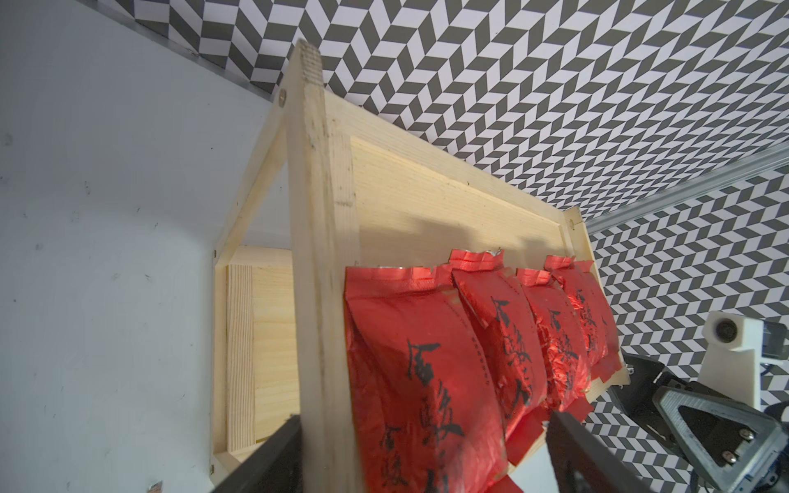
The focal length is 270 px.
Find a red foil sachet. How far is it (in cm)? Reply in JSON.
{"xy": [423, 396], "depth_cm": 8.0}
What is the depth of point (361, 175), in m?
0.135
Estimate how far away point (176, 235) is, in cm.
25.2
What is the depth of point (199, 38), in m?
0.294
